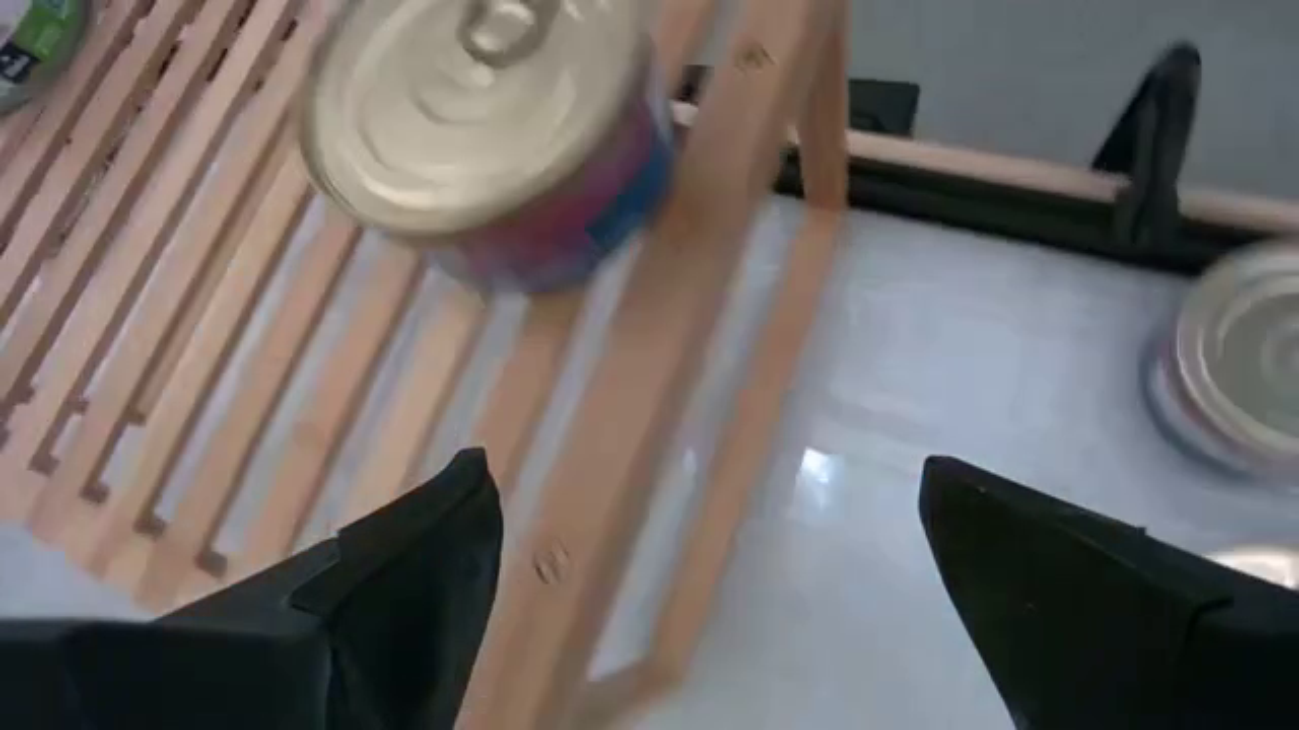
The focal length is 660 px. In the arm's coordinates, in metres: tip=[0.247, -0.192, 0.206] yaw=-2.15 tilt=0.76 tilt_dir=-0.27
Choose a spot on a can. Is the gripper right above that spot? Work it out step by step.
Can: pixel (1224, 353)
Going straight down, the gripper lands at: (810, 562)
Offset right in the image ~ 0.161 m
Offset up in the image ~ 0.071 m
Image right, in the arm's axes = (cos(yaw), sin(yaw)) = (cos(-2.15), sin(-2.15)) = (-0.547, -0.837)
Image up, in the arm's axes = (-sin(yaw), cos(yaw)) = (0.837, -0.547)
Move = offset right * image right + offset up * image up = 0.161 * (-0.547, -0.837) + 0.071 * (0.837, -0.547) = (-0.029, -0.174) m
Goal = tip + move = (0.247, -0.192) + (-0.029, -0.174) = (0.218, -0.366) m
Distance to move = sqrt((-0.029)**2 + (-0.174)**2) = 0.176 m
Lined up (within 0.02 m)? 0.176 >= 0.02, so no
